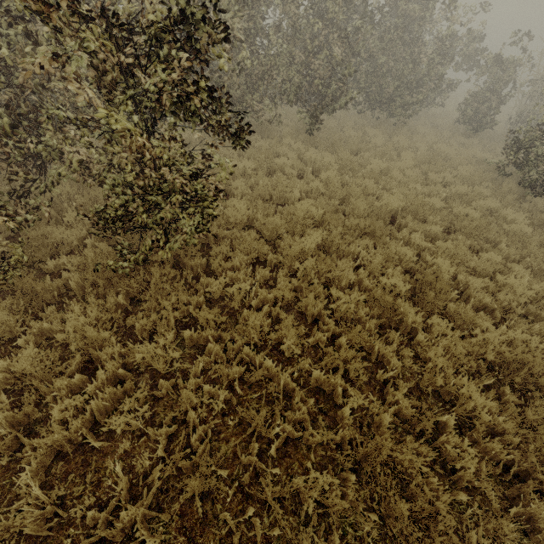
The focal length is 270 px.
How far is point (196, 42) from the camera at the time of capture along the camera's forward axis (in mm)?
2443

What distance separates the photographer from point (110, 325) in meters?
3.95

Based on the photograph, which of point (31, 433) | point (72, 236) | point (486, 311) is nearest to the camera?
point (31, 433)

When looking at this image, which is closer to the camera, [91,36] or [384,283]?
[91,36]

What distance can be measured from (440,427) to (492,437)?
0.75m

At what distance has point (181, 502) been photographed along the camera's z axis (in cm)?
268

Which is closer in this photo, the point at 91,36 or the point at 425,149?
the point at 91,36

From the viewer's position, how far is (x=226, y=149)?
362 inches

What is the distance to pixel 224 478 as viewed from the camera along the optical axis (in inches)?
117

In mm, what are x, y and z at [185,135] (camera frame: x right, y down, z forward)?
(-2867, -4534, 9039)

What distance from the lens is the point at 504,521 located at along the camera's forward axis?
2688 millimetres

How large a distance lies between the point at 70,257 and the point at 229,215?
3068mm

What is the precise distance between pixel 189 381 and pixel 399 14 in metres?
14.9

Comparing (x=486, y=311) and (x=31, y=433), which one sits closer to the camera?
(x=31, y=433)

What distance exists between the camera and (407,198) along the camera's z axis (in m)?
8.14

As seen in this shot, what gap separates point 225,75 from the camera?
9391 millimetres

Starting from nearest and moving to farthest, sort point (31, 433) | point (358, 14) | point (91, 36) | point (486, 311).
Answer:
point (91, 36)
point (31, 433)
point (486, 311)
point (358, 14)

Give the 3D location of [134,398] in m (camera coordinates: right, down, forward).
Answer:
(-1.69, 1.56, 3.36)

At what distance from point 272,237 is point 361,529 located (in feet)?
16.0

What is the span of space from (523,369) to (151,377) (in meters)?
5.74

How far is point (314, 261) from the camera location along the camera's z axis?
492 cm

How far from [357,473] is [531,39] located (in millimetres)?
19085

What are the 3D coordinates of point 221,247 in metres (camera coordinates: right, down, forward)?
(-1.02, -0.49, 5.51)
